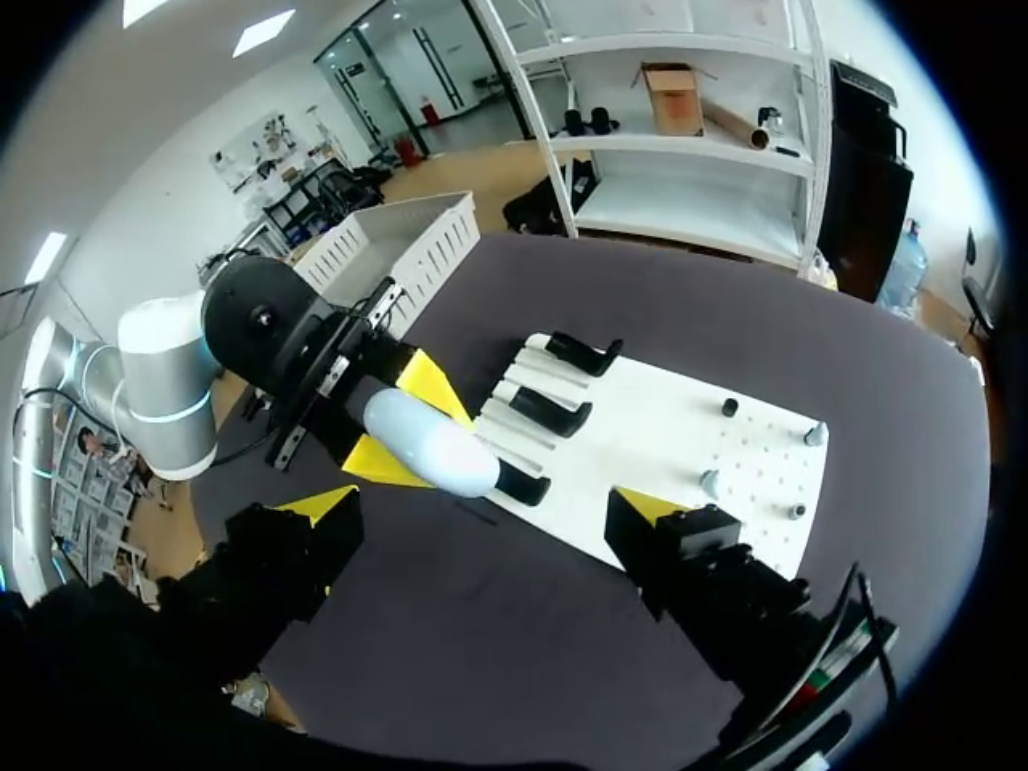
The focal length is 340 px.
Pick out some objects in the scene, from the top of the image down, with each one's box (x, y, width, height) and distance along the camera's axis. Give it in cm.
- white metal shelf: [551, 120, 263, 60]; 77.2 cm
- black backpack: [503, 159, 95, 76]; 159.0 cm
- black office chair: [318, 170, 66, 55]; 214.1 cm
- white metal shelf: [575, 175, 225, 95]; 108.8 cm
- white plastic basket: [294, 193, 186, 144]; 38.4 cm
- black angled handle: [546, 332, 77, 44]; 28.3 cm
- white pegboard: [475, 334, 352, 244]; 21.9 cm
- black angled handle: [509, 387, 84, 52]; 26.2 cm
- black angled handle: [496, 459, 55, 49]; 23.1 cm

